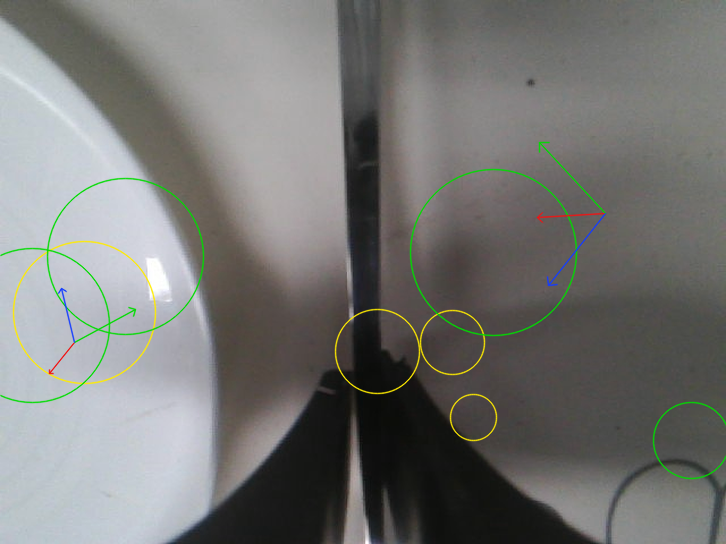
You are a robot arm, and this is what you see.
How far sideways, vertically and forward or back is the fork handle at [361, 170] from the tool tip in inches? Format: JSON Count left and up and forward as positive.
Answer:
{"left_in": 0.1, "up_in": 1.8, "forward_in": 0.9}
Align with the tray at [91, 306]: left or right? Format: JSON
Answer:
{"value": "left"}
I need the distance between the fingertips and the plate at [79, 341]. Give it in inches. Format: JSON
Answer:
{"value_in": 2.9}
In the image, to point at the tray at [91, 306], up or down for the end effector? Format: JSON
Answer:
{"value": "up"}
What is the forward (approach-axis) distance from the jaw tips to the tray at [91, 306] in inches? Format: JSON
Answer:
{"value_in": 0.9}
